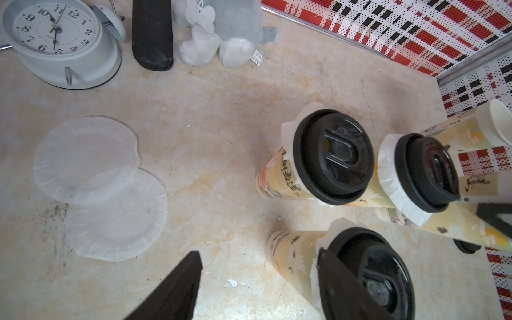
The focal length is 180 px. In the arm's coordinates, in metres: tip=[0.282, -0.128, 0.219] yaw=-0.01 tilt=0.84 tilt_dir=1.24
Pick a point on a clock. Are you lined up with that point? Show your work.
Clock: at (55, 31)
Spot straight below the gripper: (215, 234)
Gap right in the image ≈ -0.233 m
Gap up in the image ≈ 0.246 m
Image right, in the arm's axes = (cos(yaw), sin(yaw)) = (cos(-0.01), sin(-0.01)) = (1.000, -0.010)
Image up, in the arm's axes = (-sin(yaw), cos(yaw)) = (0.010, 1.000)
Move = gap right * image right + gap up * image up = -0.233 * (1.000, -0.010) + 0.246 * (0.010, 1.000) = (-0.231, 0.248) m
New position = tip + move = (0.282, -0.128) + (-0.231, 0.248) = (0.051, 0.120) m
Distance to move = sqrt((-0.231)^2 + 0.248^2) = 0.339 m
Lined up (within 0.02 m)? 0.339 >= 0.02, so no
